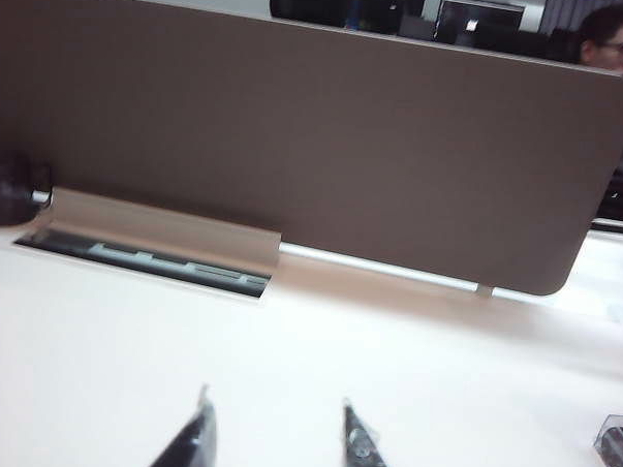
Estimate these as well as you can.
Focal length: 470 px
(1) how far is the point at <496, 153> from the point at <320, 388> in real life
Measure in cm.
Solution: Around 37.9cm, point to point.
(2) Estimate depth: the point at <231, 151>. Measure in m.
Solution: Roughly 0.692m from the viewpoint.
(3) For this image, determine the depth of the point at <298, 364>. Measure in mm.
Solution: About 538mm from the camera.
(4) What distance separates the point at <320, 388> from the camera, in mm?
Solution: Around 509mm.
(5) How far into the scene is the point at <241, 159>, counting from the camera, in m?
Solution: The camera is 0.695m from the point at <241, 159>.
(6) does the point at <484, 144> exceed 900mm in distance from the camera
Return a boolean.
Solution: false
